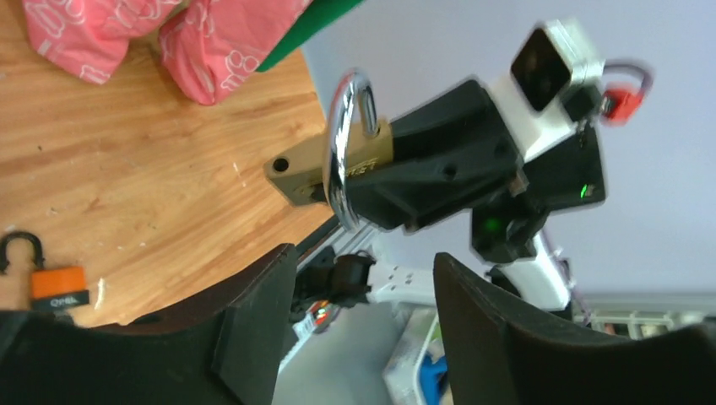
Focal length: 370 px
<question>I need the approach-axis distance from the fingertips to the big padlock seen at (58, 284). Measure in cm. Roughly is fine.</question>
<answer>8 centimeters</answer>
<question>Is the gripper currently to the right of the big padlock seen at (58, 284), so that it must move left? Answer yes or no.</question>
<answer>yes</answer>
